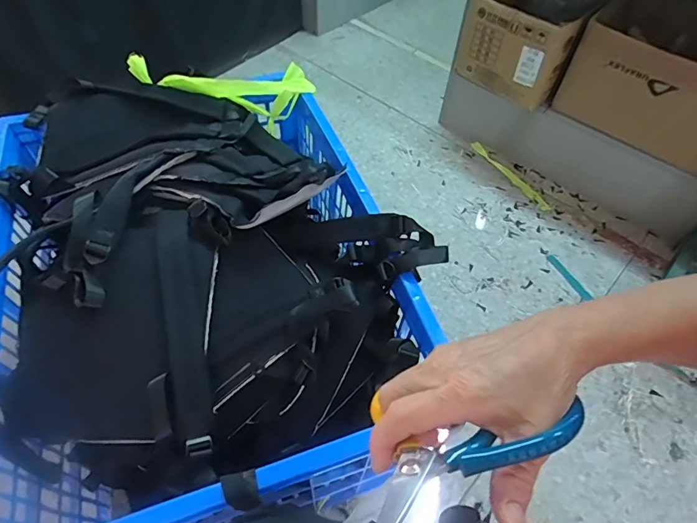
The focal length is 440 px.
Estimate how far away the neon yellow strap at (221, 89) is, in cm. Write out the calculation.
Opposite edges: (129, 53), (288, 117)
True size ≈ 38.4 cm
Size in pixels = √((288 - 129)² + (117 - 53)²) = 171 px
Depth = focal length · true size / size in pixels = 440 · 38.4 / 171 = 98.8 cm
